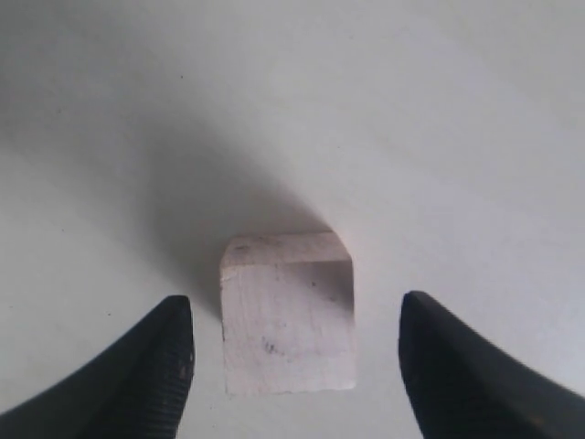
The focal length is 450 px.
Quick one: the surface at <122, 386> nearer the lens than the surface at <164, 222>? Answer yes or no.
Yes
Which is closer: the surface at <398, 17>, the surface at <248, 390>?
The surface at <248, 390>
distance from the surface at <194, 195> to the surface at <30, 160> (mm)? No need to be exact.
Approx. 58 mm
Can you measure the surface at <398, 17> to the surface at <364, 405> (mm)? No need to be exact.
Approx. 146 mm
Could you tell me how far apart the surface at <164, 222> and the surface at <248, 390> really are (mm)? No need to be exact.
Approx. 67 mm
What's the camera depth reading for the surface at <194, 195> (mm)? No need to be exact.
Approx. 164 mm
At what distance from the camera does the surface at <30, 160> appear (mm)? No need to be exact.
Approx. 161 mm
